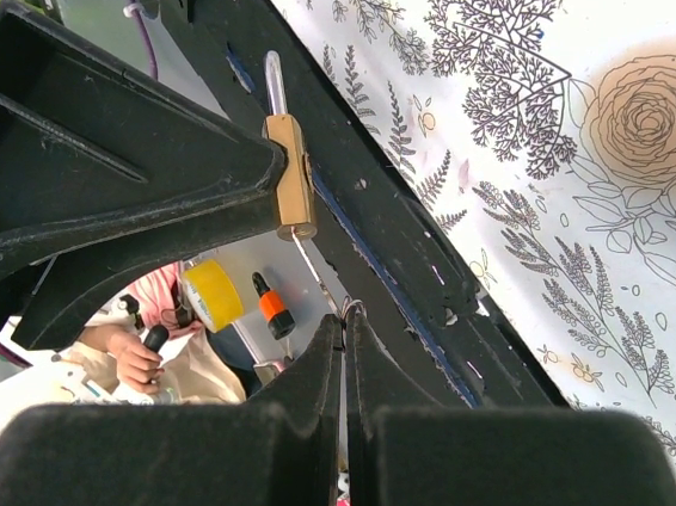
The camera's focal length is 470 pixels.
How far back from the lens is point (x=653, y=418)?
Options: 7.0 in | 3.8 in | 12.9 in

7.0 in

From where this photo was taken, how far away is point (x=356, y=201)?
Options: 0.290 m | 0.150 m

0.290 m

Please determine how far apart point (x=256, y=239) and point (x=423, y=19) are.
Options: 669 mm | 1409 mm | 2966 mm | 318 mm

318 mm

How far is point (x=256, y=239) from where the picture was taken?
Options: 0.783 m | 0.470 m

0.470 m

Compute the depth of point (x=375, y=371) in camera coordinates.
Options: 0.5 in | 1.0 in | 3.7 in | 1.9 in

3.7 in

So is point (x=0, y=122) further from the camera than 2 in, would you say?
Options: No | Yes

Yes

